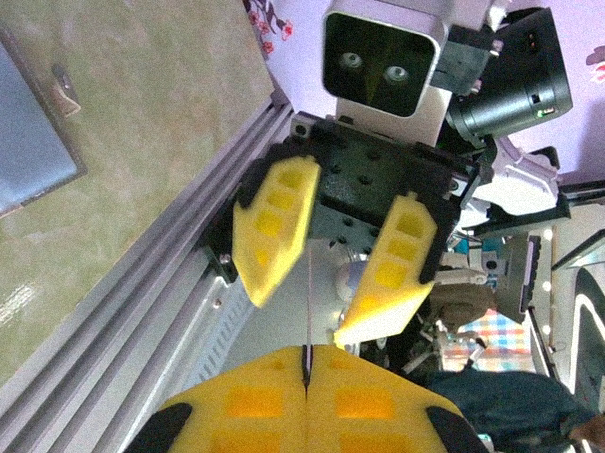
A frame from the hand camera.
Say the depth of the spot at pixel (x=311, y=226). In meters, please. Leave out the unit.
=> 0.212
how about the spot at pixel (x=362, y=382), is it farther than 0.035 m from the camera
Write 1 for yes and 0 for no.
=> 1
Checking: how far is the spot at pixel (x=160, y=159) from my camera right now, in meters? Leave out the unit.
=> 0.358
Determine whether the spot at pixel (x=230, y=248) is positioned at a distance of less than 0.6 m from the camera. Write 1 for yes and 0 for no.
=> 1
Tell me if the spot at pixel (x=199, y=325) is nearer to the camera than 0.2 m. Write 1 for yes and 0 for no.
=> 0
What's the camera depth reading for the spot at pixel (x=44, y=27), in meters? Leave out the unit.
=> 0.265
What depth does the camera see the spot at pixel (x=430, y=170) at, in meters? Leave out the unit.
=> 0.168
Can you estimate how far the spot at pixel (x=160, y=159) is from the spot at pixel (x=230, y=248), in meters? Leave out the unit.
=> 0.128
